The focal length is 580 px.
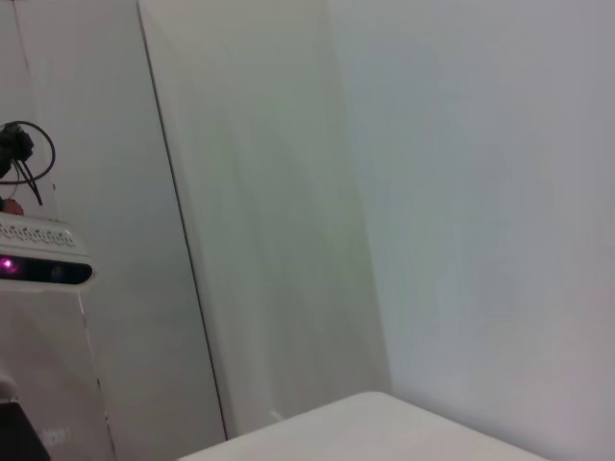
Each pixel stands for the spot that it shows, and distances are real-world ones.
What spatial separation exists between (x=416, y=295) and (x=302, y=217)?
530 mm

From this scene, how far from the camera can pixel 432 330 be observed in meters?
0.68

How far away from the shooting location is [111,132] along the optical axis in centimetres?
181.5

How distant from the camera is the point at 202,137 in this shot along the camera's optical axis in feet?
5.23

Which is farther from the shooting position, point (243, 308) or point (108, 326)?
point (108, 326)

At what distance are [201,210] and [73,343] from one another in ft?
2.04

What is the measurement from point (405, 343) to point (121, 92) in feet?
4.64

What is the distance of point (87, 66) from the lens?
1772 millimetres

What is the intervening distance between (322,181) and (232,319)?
2.423ft

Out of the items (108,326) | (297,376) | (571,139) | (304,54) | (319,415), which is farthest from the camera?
(108,326)

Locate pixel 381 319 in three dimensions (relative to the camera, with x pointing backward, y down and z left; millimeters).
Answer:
(-771, 116, -90)

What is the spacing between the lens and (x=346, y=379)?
1152mm

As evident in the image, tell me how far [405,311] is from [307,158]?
1.595 ft

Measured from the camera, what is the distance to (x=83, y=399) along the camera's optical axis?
6.243 feet

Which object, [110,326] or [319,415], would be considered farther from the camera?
[110,326]

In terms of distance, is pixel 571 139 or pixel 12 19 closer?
pixel 571 139

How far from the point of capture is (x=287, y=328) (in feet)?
4.46

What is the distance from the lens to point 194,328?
1975 millimetres

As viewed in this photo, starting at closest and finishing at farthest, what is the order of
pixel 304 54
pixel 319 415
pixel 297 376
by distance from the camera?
pixel 319 415, pixel 304 54, pixel 297 376

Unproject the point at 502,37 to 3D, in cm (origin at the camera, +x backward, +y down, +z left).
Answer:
(-51.1, -16.9, -16.4)

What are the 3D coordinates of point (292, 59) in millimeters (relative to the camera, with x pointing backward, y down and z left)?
(-1097, -326, 40)

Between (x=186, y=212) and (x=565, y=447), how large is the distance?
1486 mm

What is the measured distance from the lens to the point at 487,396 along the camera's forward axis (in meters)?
0.62
